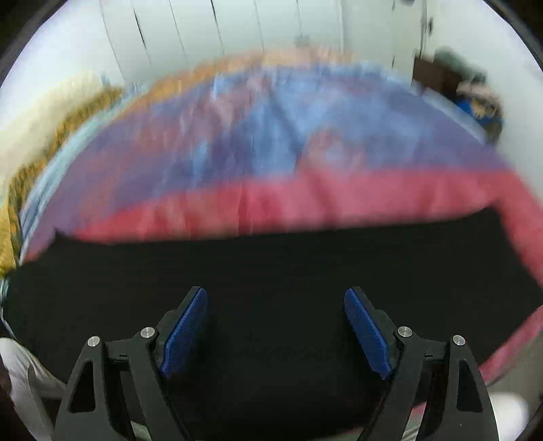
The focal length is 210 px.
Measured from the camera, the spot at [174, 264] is 19.2 centimetres away.
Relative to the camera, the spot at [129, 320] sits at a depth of 15.4 centimetres.
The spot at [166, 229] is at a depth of 22.9 centimetres.
